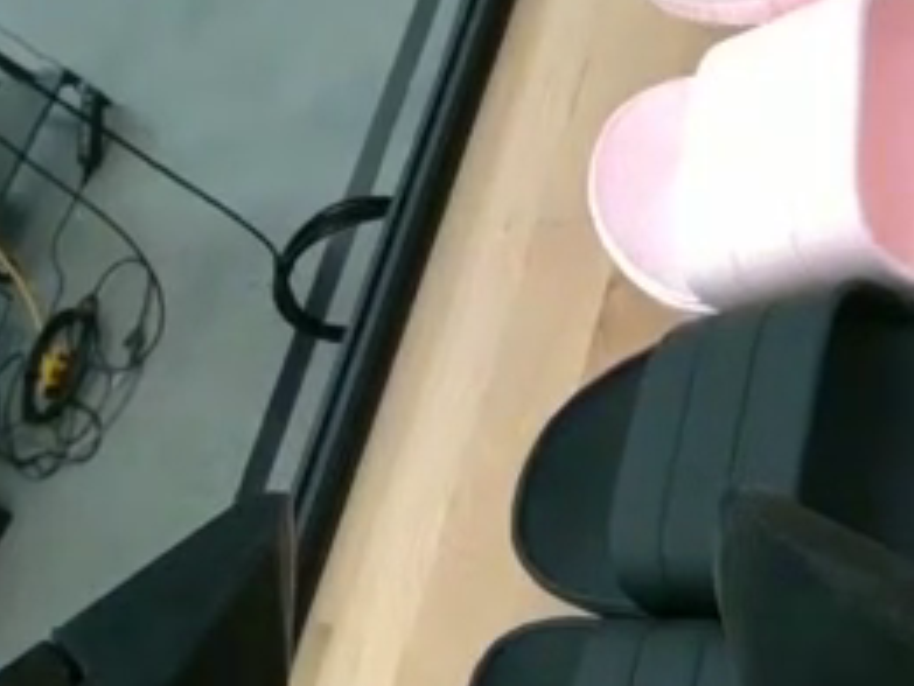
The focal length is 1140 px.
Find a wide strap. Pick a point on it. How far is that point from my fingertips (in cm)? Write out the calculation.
Where the fingertips would meet: pixel (496, 527), depth ≈ 11.0 cm
Wide strap: pixel (737, 369), depth ≈ 31.1 cm
Forward = object depth - fingertip depth = 31.1 - 11.0 = 20.1 cm
Right of the fingertips ≈ 8.5 cm
Down from the fingertips ≈ -0.8 cm
Total distance = √(forward² + right² + down²) = √(20.1² + 8.5² + (-0.8)²) = 21.8 cm
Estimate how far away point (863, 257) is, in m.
0.31
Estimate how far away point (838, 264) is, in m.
0.32
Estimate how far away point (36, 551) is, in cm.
231.0
